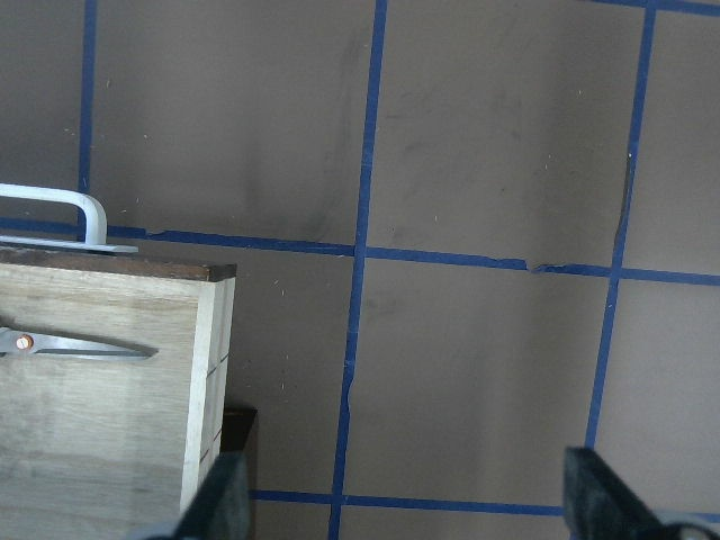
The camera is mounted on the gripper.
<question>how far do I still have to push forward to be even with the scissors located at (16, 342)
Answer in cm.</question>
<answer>17.9</answer>
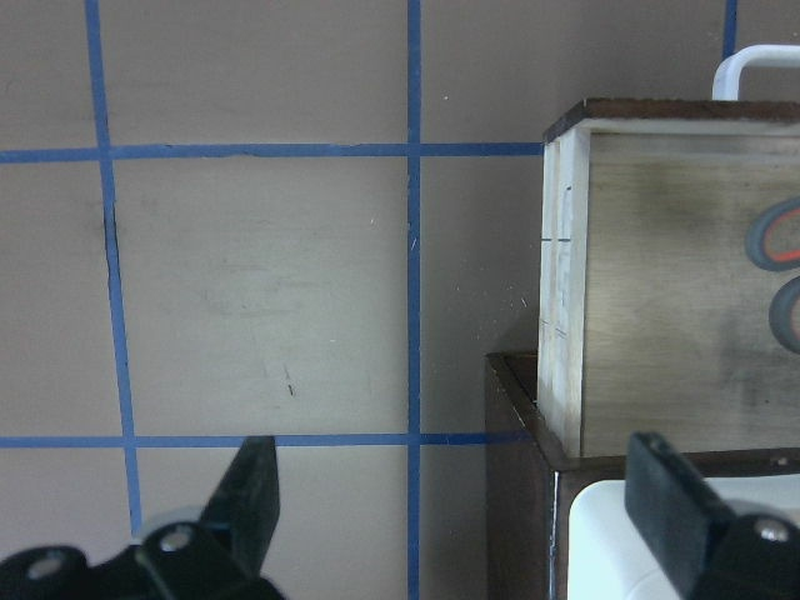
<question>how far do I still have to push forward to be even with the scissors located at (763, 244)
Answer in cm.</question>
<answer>19.3</answer>
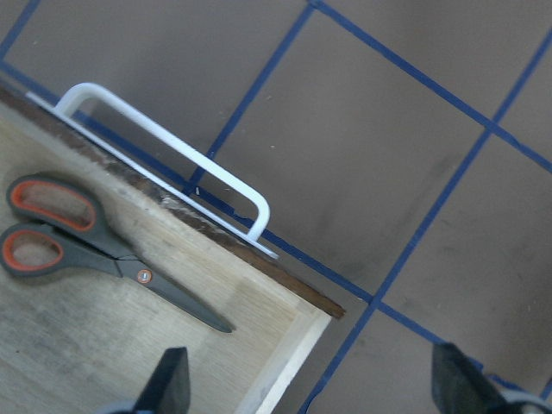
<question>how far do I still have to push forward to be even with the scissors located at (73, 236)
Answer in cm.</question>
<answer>14.7</answer>
